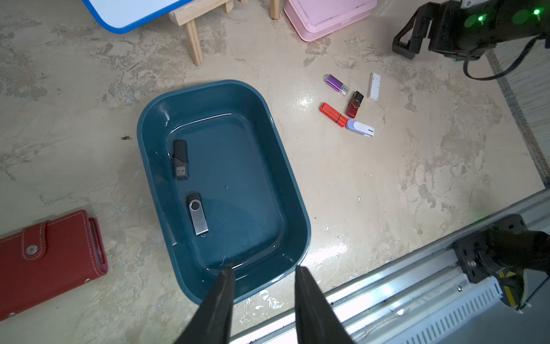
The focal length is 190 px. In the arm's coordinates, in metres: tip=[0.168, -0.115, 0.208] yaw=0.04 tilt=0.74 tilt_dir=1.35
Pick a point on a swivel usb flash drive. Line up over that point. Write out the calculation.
Swivel usb flash drive: pixel (196, 214)
Going straight down, the gripper lands at: (235, 238)
Gap right in the image ≈ -0.055 m
Gap up in the image ≈ 0.030 m
Image right, in the arm's axes = (cos(yaw), sin(yaw)) = (cos(0.04), sin(0.04)) = (0.999, 0.040)
Image up, in the arm's axes = (-sin(yaw), cos(yaw)) = (-0.040, 0.999)
Move = gap right · image right + gap up · image up = -0.055 · (0.999, 0.040) + 0.030 · (-0.040, 0.999) = (-0.056, 0.028) m
Target = tip + move = (0.168, -0.115) + (-0.056, 0.028) = (0.112, -0.087) m
Length of the move = √((-0.056)² + 0.028²) = 0.063 m
Lined up already (within 0.02 m)? 0.063 ≥ 0.02, so no
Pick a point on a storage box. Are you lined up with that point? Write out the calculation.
Storage box: pixel (287, 179)
Going straight down, the gripper lands at: (235, 238)
Gap right in the image ≈ 0.063 m
Gap up in the image ≈ 0.075 m
Image right, in the arm's axes = (cos(yaw), sin(yaw)) = (cos(0.04), sin(0.04)) = (0.999, 0.040)
Image up, in the arm's axes = (-sin(yaw), cos(yaw)) = (-0.040, 0.999)
Move = gap right · image right + gap up · image up = 0.063 · (0.999, 0.040) + 0.075 · (-0.040, 0.999) = (0.060, 0.077) m
Target = tip + move = (0.168, -0.115) + (0.060, 0.077) = (0.228, -0.038) m
Length of the move = √(0.060² + 0.077²) = 0.098 m
Lined up (within 0.02 m)? 0.098 ≥ 0.02, so no
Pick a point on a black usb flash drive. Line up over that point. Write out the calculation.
Black usb flash drive: pixel (180, 159)
Going straight down, the gripper lands at: (235, 238)
Gap right in the image ≈ -0.083 m
Gap up in the image ≈ 0.102 m
Image right, in the arm's axes = (cos(yaw), sin(yaw)) = (cos(0.04), sin(0.04)) = (0.999, 0.040)
Image up, in the arm's axes = (-sin(yaw), cos(yaw)) = (-0.040, 0.999)
Move = gap right · image right + gap up · image up = -0.083 · (0.999, 0.040) + 0.102 · (-0.040, 0.999) = (-0.087, 0.099) m
Target = tip + move = (0.168, -0.115) + (-0.087, 0.099) = (0.081, -0.016) m
Length of the move = √((-0.087)² + 0.099²) = 0.132 m
Lined up already (within 0.02 m)? 0.132 ≥ 0.02, so no
